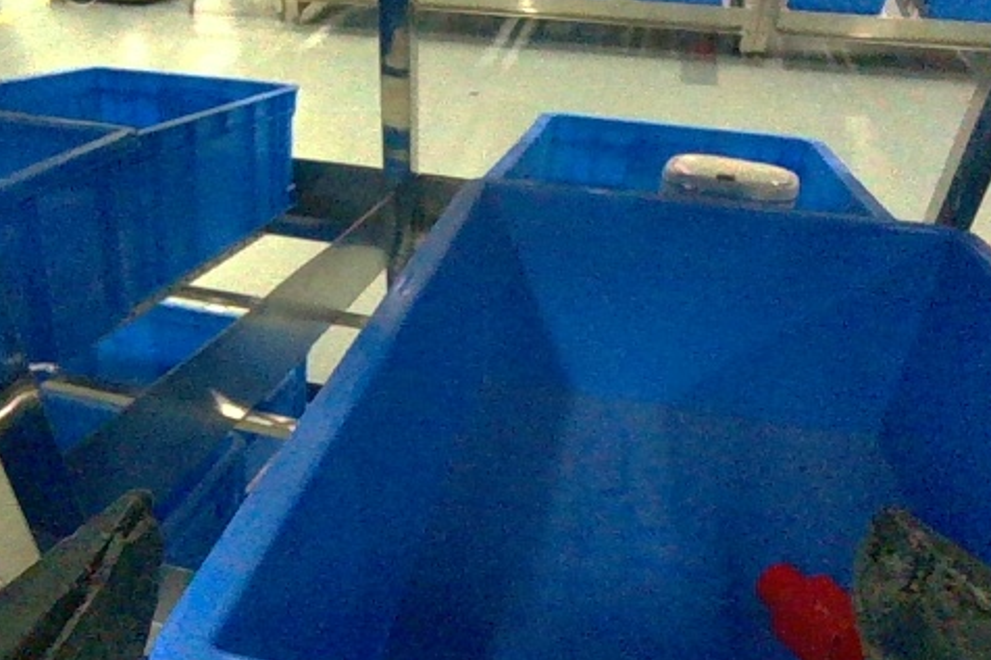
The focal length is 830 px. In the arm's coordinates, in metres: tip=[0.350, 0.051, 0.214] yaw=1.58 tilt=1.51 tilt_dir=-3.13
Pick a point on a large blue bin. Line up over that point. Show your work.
Large blue bin: at (475, 602)
Spot straight below the gripper: below the picture
Error right in the picture ≈ 0.016 m
Error up in the picture ≈ 0.240 m
Picture right, in the arm's axes = (cos(yaw), sin(yaw)) = (cos(1.58), sin(1.58)) = (-0.009, 1.000)
Picture up, in the arm's axes = (-sin(yaw), cos(yaw)) = (-1.000, -0.009)
Move = error right × picture right + error up × picture up = 0.016 × (-0.009, 1.000) + 0.240 × (-1.000, -0.009) = (-0.240, 0.014) m
Goal = tip + move = (0.350, 0.051) + (-0.240, 0.014) = (0.110, 0.065) m
Distance to move = √((-0.240)² + 0.014²) = 0.240 m
Lined up before the move (within 0.02 m)? 0.240 ≥ 0.02, so no
